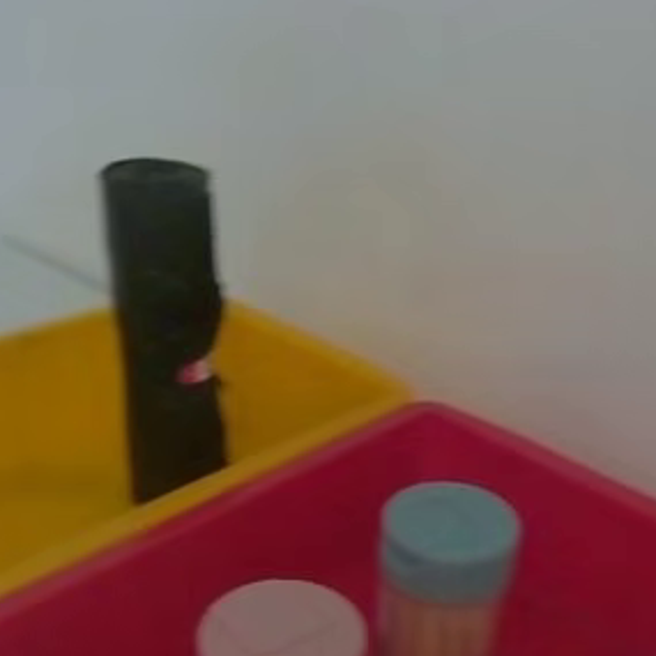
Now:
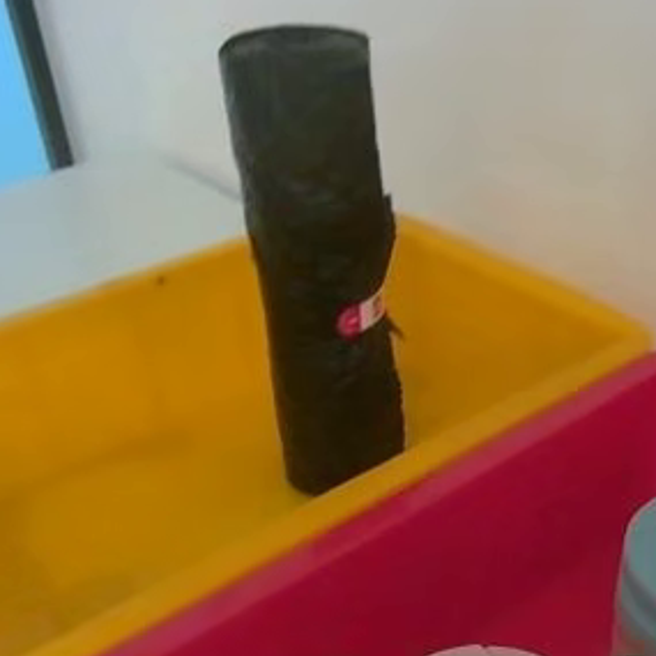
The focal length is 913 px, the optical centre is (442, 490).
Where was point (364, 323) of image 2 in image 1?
[199, 376]
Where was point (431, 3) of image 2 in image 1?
[250, 137]
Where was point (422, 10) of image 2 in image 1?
[243, 141]
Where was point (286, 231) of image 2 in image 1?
[144, 305]
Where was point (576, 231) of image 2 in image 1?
[362, 315]
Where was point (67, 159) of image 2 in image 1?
out of view
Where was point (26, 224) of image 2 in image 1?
out of view
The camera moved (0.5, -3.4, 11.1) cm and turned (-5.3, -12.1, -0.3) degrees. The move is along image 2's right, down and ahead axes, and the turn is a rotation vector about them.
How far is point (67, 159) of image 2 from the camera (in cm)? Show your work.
In image 1: out of view, so can't triangulate
Depth by eye ≈ 80.9 cm
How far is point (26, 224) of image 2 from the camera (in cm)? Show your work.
In image 1: out of view, so can't triangulate
Depth by eye ≈ 57.8 cm
